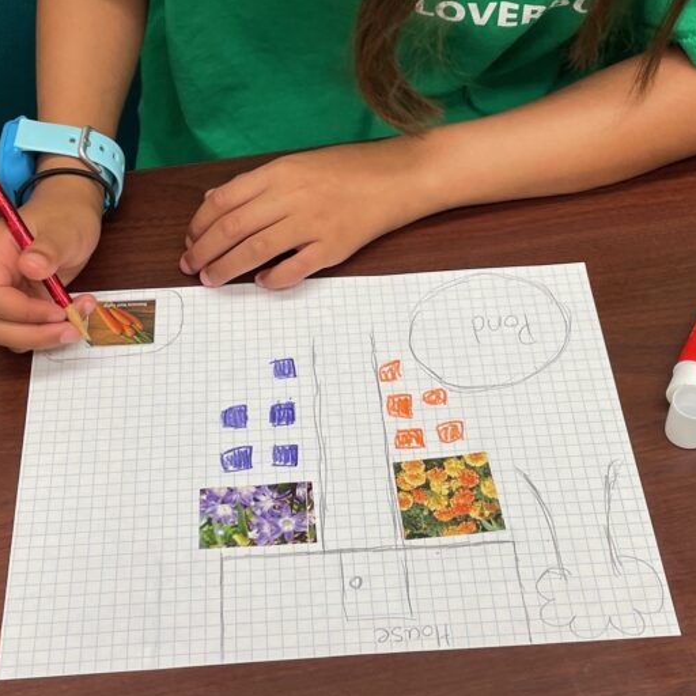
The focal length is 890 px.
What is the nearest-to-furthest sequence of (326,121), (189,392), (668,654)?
(668,654)
(189,392)
(326,121)

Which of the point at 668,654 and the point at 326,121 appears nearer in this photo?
the point at 668,654

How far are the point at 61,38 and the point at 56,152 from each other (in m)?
0.14

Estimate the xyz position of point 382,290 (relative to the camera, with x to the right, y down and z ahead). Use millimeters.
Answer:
(24, -40, 612)

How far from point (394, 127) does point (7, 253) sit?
0.97 ft

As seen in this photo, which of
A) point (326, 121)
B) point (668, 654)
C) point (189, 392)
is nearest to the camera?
point (668, 654)

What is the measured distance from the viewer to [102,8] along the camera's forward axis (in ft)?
2.52

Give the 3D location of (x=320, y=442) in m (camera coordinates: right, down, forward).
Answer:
(-0.02, 0.06, 0.54)

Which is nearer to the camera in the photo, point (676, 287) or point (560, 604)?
point (560, 604)

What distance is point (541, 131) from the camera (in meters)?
0.68

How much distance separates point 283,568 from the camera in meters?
0.49

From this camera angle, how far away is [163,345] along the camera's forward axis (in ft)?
1.92

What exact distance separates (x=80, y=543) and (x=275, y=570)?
0.11m

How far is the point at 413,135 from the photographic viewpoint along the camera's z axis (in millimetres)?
681

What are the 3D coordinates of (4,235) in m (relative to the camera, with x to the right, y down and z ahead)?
(-0.23, -0.08, 0.59)

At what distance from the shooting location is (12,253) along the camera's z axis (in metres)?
0.59

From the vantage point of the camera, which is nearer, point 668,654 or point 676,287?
point 668,654

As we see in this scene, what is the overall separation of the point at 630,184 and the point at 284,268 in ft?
0.89

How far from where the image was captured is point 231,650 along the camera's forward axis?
46cm

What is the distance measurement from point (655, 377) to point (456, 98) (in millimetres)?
378

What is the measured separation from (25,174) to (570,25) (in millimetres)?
460

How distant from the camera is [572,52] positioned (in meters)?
0.76

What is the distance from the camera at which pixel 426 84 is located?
31.5 inches
